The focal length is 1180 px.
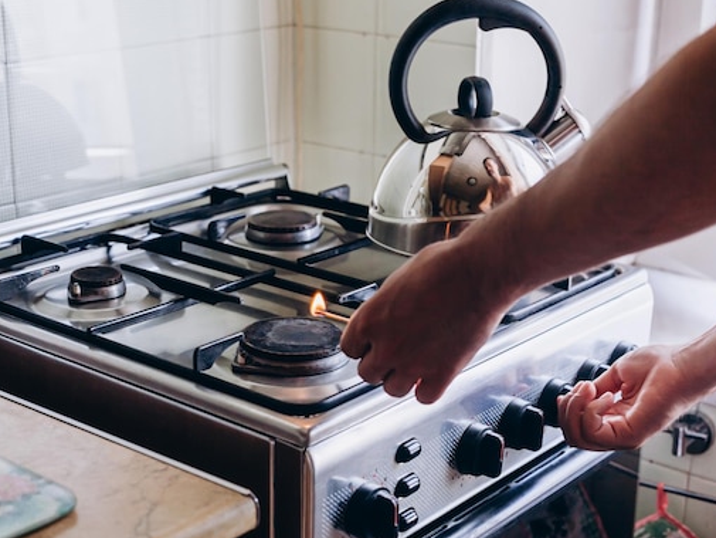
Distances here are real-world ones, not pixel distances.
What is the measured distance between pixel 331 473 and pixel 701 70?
1.76 feet

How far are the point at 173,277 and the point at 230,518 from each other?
1.75 feet

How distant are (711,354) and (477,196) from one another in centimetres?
36

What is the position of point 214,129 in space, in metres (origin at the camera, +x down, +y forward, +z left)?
(-0.22, 1.83, 0.22)

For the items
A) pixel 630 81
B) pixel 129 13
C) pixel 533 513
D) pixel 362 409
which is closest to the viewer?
pixel 362 409

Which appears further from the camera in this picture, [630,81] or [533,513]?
[630,81]

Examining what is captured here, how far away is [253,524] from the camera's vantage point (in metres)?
0.95

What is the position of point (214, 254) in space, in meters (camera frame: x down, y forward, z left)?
(-0.02, 1.55, 0.19)

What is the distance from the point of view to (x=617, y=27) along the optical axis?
201 cm

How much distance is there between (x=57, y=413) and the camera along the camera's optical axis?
3.73 ft

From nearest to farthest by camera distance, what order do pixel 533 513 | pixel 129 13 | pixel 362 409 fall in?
pixel 362 409
pixel 533 513
pixel 129 13

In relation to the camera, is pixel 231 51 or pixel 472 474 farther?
pixel 231 51

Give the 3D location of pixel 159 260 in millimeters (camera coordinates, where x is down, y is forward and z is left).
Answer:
(-11, 1531, 259)

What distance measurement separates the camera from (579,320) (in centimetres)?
143

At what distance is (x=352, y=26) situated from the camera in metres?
1.92

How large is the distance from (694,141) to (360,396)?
51 cm

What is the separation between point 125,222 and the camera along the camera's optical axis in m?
1.63

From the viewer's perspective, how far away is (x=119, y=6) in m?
1.64

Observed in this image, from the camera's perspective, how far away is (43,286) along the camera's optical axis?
1.40m

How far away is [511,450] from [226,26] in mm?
834

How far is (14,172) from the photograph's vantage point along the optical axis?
60.9 inches

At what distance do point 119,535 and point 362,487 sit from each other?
0.97ft

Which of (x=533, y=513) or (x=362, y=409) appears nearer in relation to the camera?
(x=362, y=409)
